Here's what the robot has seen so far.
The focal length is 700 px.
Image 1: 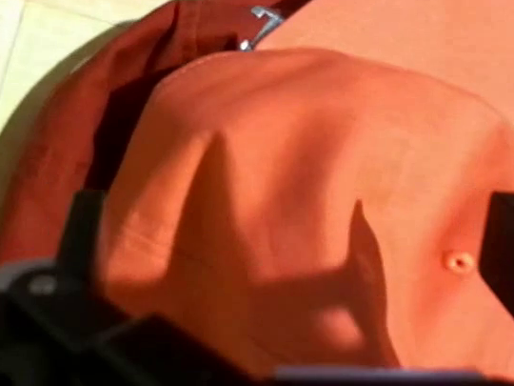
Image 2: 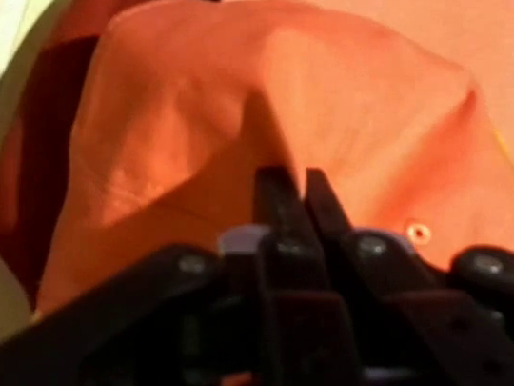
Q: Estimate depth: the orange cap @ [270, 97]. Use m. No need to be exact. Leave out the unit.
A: 0.16
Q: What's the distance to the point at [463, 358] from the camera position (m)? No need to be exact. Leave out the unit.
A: 0.10
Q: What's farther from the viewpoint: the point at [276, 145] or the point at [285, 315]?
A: point at [276, 145]
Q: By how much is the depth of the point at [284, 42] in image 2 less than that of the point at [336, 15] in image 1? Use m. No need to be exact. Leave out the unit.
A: 0.09
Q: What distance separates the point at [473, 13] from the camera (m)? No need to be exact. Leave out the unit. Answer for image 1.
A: 0.29
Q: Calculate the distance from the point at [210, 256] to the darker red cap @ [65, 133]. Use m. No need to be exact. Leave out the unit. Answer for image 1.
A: 0.08
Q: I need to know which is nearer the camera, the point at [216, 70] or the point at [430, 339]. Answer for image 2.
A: point at [430, 339]
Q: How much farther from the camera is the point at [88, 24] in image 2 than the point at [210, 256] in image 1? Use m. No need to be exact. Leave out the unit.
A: 0.06
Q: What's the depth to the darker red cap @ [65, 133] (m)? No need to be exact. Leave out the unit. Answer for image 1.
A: 0.25
